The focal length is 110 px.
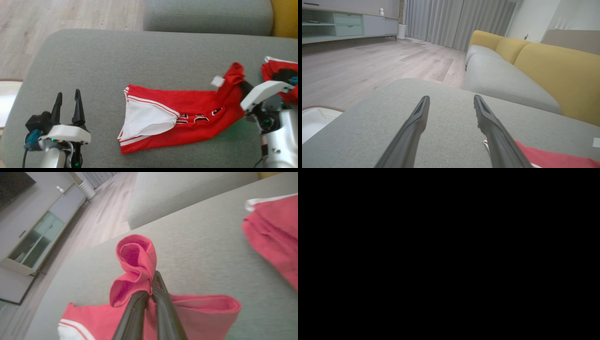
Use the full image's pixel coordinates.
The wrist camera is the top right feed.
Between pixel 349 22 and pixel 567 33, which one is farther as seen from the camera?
pixel 349 22

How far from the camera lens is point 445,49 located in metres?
3.131

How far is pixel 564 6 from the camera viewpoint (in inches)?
53.03

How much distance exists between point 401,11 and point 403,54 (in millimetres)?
1792

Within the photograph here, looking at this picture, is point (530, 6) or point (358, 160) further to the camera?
point (530, 6)

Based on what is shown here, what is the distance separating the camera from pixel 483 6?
312.1cm

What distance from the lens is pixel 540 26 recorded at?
1.700 meters

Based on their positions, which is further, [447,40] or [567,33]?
[447,40]

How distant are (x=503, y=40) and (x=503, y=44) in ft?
0.548

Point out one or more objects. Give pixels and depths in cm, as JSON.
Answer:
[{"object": "sideboard", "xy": [348, 23], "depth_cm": 150.4}]

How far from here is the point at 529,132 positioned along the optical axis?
0.312m

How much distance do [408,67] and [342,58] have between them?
2.495 ft

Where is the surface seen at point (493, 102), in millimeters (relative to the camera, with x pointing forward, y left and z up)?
(438, -164, -50)

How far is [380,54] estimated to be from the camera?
1.713 metres

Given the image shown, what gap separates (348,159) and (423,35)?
13.217ft

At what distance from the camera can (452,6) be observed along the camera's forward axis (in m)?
3.220

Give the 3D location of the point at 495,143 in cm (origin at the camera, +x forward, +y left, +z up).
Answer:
(6.4, -2.5, -3.1)

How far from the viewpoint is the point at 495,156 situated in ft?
0.205
